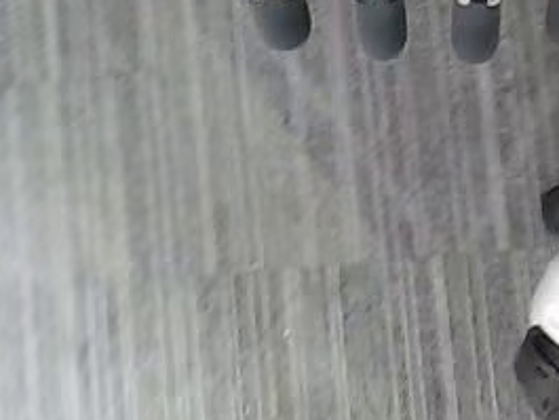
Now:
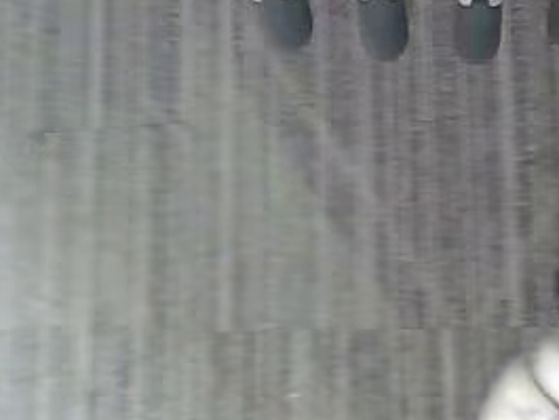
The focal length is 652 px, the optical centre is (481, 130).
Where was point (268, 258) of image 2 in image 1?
[250, 201]
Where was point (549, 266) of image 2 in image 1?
[533, 190]
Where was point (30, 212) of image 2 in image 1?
out of view
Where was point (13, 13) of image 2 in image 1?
out of view
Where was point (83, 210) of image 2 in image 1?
[52, 164]
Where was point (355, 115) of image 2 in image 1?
[327, 51]
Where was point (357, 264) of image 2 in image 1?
[340, 201]
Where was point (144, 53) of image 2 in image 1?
out of view
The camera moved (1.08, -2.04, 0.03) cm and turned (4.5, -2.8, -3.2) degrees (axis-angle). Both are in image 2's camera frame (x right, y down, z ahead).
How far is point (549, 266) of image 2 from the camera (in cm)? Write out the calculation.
In image 1: (533, 190)
Lens distortion: small
With the camera's turn undone = (533, 190) rotated by (-4.5, 2.8, 3.2) degrees = (561, 246)
Disparity in y = 246 − 266 = -20 px
Pixels from centre = 246 − 130 = 116 px
Depth = (focal length × move down − pixels from centre × move ahead) ÷ disparity = (652 × (-2.04) − 116 × 0.03) ÷ (-20) = (-1330.08 − 3.48) ÷ (-20) = -1333.56 ÷ (-20) = 66.7 cm
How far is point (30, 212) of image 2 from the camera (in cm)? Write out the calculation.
In image 1: out of view, so can't triangulate
Depth ≈ 76.6 cm
